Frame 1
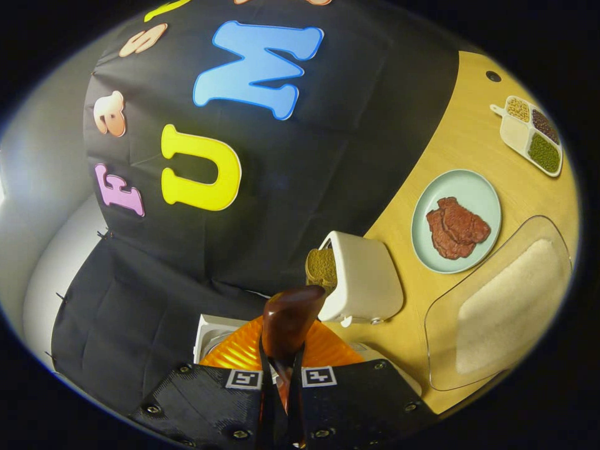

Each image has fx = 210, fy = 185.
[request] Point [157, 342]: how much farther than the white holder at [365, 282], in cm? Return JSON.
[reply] {"answer_cm": 36.1}
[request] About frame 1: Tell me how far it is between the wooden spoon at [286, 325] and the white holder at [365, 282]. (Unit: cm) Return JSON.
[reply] {"answer_cm": 32.7}
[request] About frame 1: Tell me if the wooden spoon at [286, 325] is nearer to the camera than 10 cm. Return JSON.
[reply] {"answer": true}
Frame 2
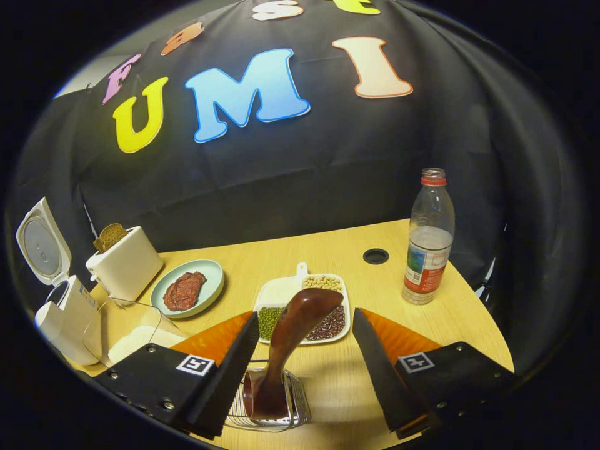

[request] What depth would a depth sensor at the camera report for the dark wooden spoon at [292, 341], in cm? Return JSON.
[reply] {"answer_cm": 10.8}
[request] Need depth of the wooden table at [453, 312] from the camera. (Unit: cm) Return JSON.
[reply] {"answer_cm": 21.0}
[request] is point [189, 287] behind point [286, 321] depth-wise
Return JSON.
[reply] {"answer": true}
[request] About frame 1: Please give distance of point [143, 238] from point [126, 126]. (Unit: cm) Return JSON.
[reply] {"answer_cm": 50.0}
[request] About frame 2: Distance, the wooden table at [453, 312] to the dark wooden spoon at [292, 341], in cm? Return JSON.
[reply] {"answer_cm": 26.8}
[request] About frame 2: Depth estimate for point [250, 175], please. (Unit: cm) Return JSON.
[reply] {"answer_cm": 52.8}
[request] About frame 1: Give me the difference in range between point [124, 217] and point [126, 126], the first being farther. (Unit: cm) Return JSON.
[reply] {"answer_cm": 14.9}
